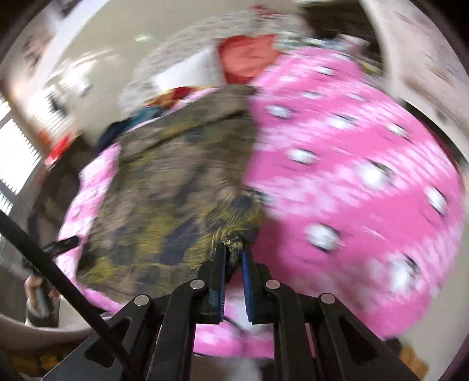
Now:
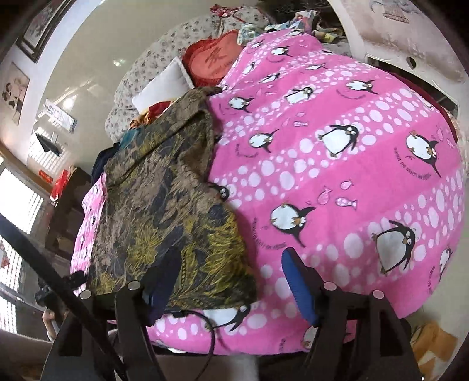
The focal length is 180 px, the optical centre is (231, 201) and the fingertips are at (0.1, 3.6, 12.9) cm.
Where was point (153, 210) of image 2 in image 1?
[176, 201]
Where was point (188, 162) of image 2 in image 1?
[225, 159]
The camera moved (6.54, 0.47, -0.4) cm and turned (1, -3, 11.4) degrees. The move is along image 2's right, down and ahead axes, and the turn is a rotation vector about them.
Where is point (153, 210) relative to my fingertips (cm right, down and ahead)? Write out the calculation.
In image 1: (176, 201)
Lens distortion: too large to triangulate
Depth ≈ 29.6 cm
Right of the camera ≈ -13.8 cm
Down from the camera ≈ 1.6 cm
Offset = (right, down, depth) - fingertips = (-13.8, 1.6, 29.6) - (0.1, 3.6, 12.9) = (-13.9, -2.0, 16.7) cm
Would the fingertips close on that exact spot? no
